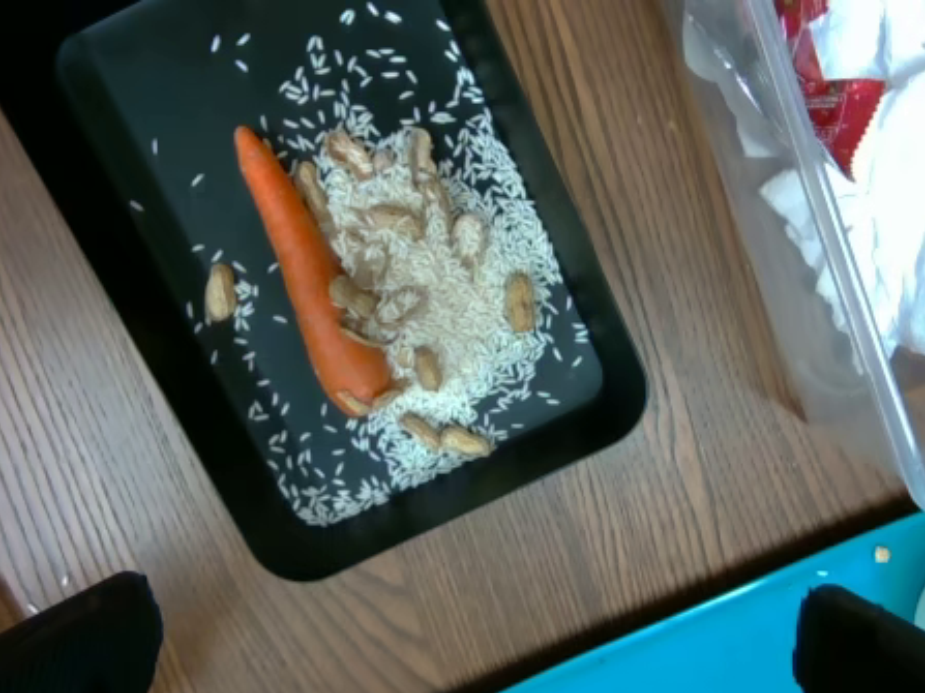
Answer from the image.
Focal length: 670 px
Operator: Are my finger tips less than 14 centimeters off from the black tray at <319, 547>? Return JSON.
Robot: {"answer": false}
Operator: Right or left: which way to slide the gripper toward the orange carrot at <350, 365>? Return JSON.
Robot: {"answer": "left"}
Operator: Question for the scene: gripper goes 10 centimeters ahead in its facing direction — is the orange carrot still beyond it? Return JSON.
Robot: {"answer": true}
